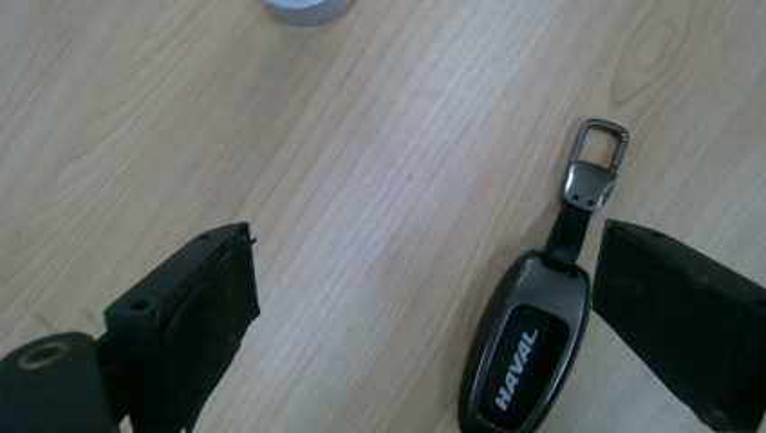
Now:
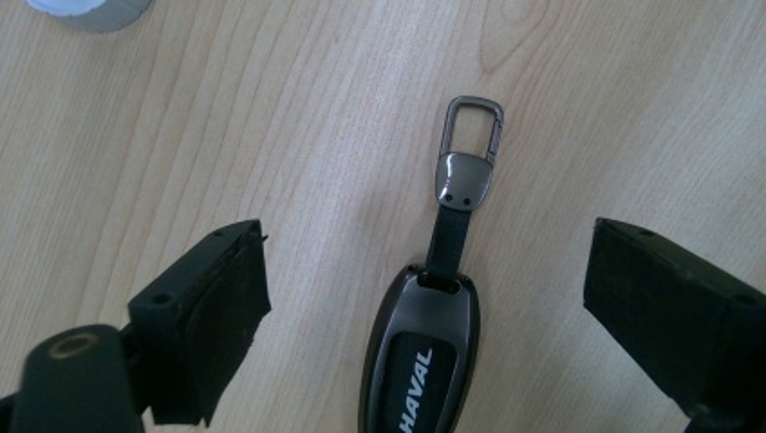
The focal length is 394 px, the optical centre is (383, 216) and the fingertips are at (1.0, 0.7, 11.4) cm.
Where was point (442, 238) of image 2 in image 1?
[566, 230]
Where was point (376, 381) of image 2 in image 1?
[488, 349]
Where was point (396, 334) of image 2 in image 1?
[517, 306]
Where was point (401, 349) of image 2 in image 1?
[517, 321]
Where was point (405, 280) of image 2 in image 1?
[529, 260]
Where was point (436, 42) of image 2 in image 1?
[576, 74]
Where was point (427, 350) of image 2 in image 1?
[533, 331]
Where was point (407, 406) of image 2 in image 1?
[506, 382]
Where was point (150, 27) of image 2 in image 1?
[341, 27]
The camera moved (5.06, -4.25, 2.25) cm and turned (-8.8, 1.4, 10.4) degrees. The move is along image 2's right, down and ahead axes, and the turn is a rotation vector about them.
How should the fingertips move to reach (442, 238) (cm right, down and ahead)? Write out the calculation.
In image 1: (566, 230)
Lens distortion: small
With the camera's turn undone = (566, 230) rotated by (8.8, -1.4, -10.4) degrees = (551, 137)
Parallax in x = 551 - 442 = 109 px
Pixels from centre = 551 - 383 = 168 px
Depth = (focal length * move right - pixels from centre * move ahead) / parallax = (394 * 5.06 - 168 * 2.25) / 109 = (1993.64 - 378) / 109 = 1615.64 / 109 = 14.8 cm
Right of the camera = (x - centre x) * depth / focal length = (442 - 383) * 14.8 / 394 = 2.2 cm
Down from the camera = (y - centre y) * depth / focal length = (238 - 216) * 14.8 / 394 = 0.8 cm
From the fingertips = (right, down, depth) - fingertips = (2.2, 0.8, 14.8) - (1.0, 0.7, 11.4) = (1.2, 0.1, 3.4) cm
Would closing now pinch that exact spot? no
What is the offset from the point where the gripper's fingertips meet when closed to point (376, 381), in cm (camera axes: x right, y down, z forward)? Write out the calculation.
In image 1: (488, 349)
Lens distortion: small
With the camera's turn undone = (488, 349) rotated by (8.8, -1.4, -10.4) degrees = (490, 265)
Parallax in y = 265 - 381 = -116 px
Pixels from centre = 265 - 216 = 49 px
Depth = (focal length * move down - pixels from centre * move ahead) / parallax = (394 * (-4.25) - 49 * 2.25) / (-116) = (-1674.5 - 110.25) / (-116) = -1784.75 / (-116) = 15.4 cm
Right of the camera = (x - centre x) * depth / focal length = (376 - 383) * 15.4 / 394 = -0.3 cm
Down from the camera = (y - centre y) * depth / focal length = (381 - 216) * 15.4 / 394 = 6.4 cm
From the fingertips = (right, down, depth) - fingertips = (-0.3, 6.4, 15.4) - (1.0, 0.7, 11.4) = (-1.3, 5.7, 4.0) cm
Would closing now pinch that exact spot? no
